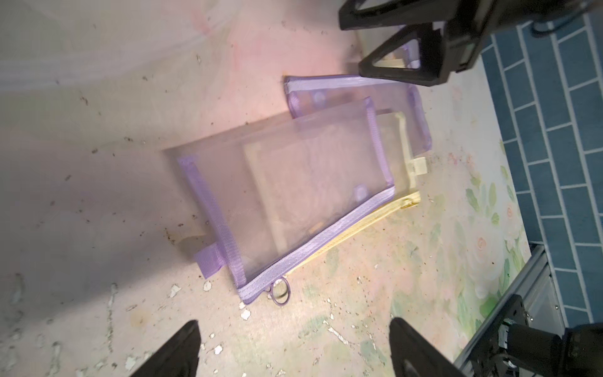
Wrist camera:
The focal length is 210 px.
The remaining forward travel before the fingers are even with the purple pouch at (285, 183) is 0.13 m.
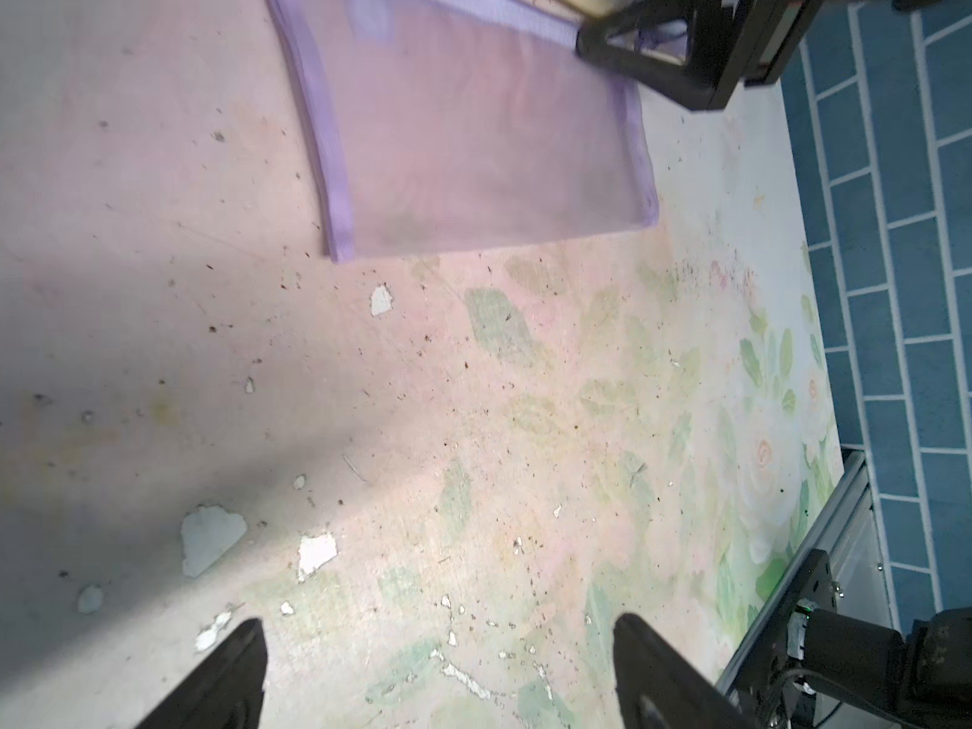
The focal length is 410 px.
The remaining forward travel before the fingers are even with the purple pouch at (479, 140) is 0.16 m.
